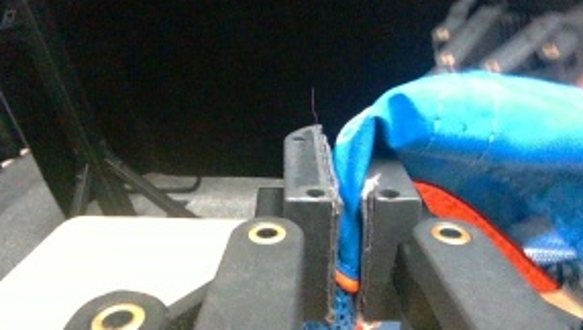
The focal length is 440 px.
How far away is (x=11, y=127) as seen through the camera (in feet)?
7.604

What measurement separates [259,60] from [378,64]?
0.370 m

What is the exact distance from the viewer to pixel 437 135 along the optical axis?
9.1cm

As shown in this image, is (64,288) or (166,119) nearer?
(64,288)

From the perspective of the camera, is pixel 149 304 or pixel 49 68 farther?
pixel 49 68

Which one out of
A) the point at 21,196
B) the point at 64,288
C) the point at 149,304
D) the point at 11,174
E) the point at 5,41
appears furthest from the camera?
the point at 11,174

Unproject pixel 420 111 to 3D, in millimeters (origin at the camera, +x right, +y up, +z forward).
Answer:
(26, 11, 90)

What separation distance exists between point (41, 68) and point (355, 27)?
0.920 meters

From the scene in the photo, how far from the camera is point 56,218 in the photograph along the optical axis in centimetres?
180.6

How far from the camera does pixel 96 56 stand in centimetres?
156.1

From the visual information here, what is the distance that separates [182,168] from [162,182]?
22.0 centimetres

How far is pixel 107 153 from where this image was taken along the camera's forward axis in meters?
1.494

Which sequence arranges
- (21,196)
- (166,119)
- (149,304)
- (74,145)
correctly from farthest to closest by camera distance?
(21,196)
(166,119)
(74,145)
(149,304)

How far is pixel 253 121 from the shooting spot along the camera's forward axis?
152.4cm

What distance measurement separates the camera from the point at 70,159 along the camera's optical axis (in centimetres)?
149.7

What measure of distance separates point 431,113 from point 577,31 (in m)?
0.124

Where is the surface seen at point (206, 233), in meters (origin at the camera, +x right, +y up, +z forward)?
(-0.107, -0.086, 0.562)

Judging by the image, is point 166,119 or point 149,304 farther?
point 166,119

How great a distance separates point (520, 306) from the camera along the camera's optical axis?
58 millimetres

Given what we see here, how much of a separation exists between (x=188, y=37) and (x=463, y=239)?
146.3 centimetres

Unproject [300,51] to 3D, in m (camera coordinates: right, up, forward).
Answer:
(0.029, 0.348, 1.343)

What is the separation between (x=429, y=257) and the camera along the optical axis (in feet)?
0.227

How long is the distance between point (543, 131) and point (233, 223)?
507mm
